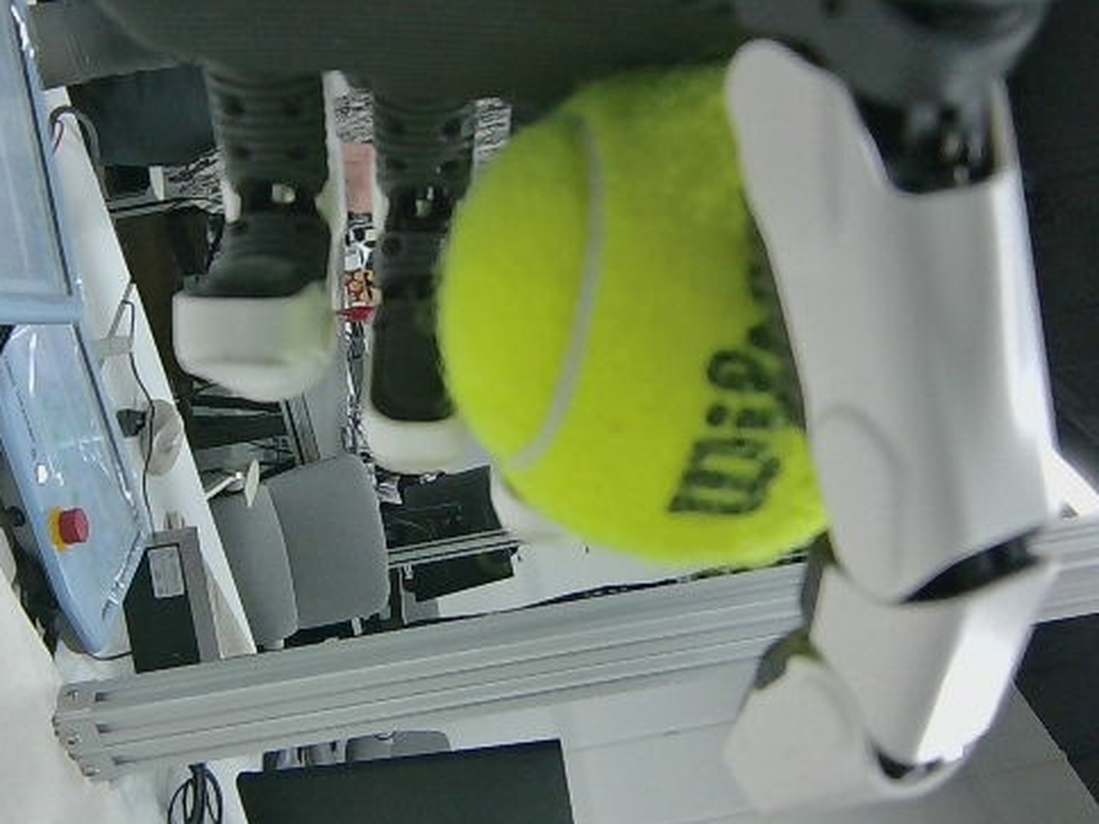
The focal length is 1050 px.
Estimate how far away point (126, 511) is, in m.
1.024
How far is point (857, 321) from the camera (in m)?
0.082
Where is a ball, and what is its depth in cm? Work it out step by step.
Position in the image: (616, 355)
Opposite edges: (557, 109), (665, 561)
Apparent size = sqrt((665 - 557)^2 + (561 - 109)^2) = 465 px
Actual size ≈ 5.1 cm
Depth = focal length * actual size / apparent size = 1050 * 5.1 / 465 = 11.5 cm
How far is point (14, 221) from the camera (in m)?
0.716
